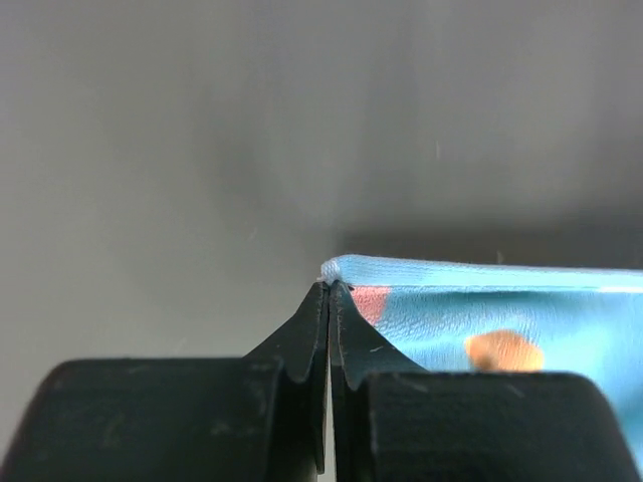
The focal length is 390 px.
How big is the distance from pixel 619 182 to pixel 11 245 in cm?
25.0

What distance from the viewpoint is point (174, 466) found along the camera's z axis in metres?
0.029

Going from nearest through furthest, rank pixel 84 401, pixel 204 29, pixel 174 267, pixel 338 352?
pixel 84 401, pixel 338 352, pixel 204 29, pixel 174 267

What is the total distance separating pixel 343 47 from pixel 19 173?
0.128 metres

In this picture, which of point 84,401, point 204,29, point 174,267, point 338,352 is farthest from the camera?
point 174,267

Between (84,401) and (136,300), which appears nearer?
(84,401)

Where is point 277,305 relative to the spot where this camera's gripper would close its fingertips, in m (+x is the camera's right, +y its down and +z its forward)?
(-0.022, 0.009, 0.022)

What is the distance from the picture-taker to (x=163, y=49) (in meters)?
0.135

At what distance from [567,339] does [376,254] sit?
0.095 metres

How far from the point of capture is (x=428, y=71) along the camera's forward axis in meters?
0.144

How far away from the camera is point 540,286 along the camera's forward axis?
16.8 cm

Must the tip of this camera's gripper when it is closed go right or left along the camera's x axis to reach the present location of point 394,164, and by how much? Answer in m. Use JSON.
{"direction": "right", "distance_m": 0.026}

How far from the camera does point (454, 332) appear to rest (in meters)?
0.166

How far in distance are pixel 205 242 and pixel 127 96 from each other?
0.197 feet

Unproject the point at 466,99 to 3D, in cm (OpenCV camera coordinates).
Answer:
(5.3, -5.4, 14.9)

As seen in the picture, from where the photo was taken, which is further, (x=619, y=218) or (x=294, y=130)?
(x=619, y=218)

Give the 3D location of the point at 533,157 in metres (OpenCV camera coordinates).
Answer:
(0.084, -0.034, 0.158)

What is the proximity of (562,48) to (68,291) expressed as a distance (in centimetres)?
21.7

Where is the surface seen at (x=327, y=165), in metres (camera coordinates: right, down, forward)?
(0.000, -0.030, 0.153)

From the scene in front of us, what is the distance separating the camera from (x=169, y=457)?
29 mm

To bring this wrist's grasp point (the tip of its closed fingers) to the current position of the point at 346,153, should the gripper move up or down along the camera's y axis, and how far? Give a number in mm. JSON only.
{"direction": "up", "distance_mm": 53}

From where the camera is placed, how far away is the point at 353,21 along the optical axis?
0.448ft

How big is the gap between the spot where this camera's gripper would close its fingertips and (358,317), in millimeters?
44

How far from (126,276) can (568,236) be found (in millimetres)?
190

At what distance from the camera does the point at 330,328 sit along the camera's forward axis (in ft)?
0.323

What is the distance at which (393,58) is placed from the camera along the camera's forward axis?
0.142 m

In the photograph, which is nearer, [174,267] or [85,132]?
[85,132]
